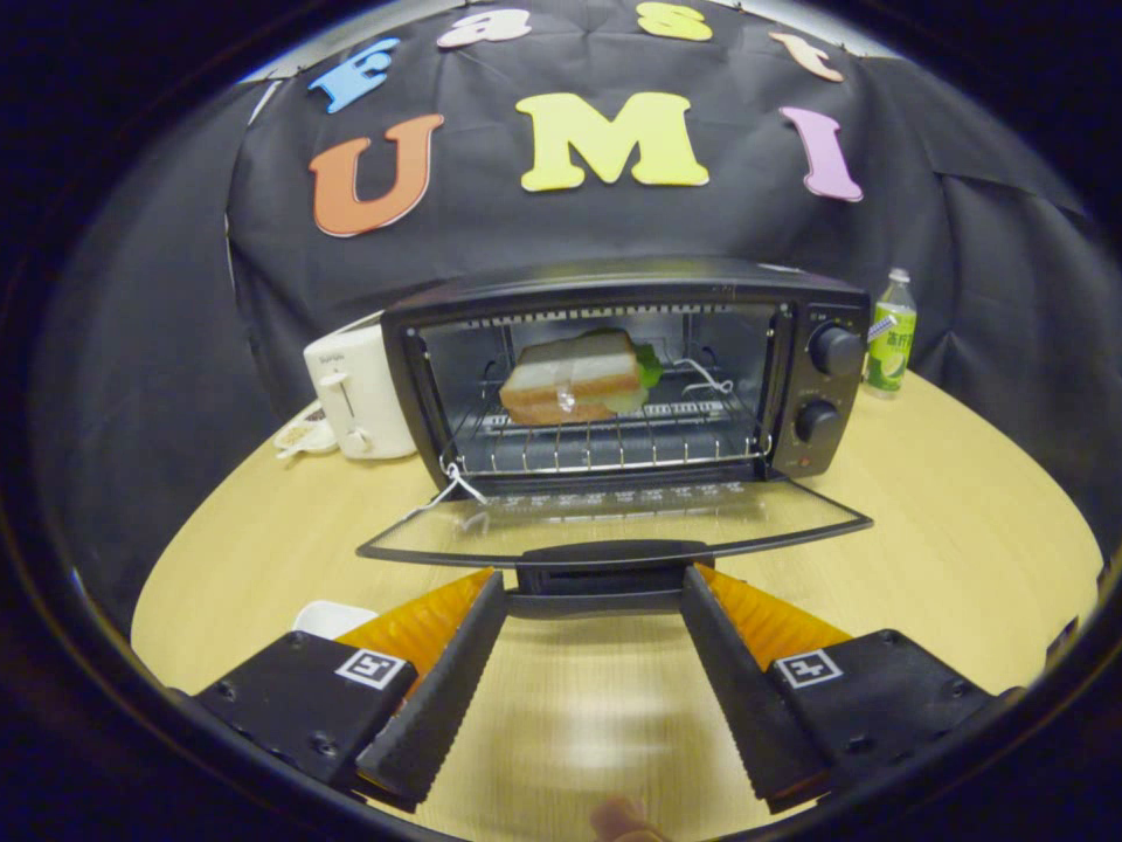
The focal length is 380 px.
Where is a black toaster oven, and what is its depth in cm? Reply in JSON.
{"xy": [658, 481], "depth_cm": 30.3}
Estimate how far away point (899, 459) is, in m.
0.30
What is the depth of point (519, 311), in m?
0.21
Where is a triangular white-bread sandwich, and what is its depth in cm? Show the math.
Pixel: (574, 378)
Endpoints: (500, 395), (639, 368)
Apparent span = √((639 - 500)² + (395 - 368)²) = 142 px
Actual span ≈ 9.9 cm
Distance from the camera = focal length · actual span / apparent span = 380 · 9.9 / 142 = 26.5 cm
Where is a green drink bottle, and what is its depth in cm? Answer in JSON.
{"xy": [897, 305], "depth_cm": 34.1}
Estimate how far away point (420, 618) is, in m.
0.10
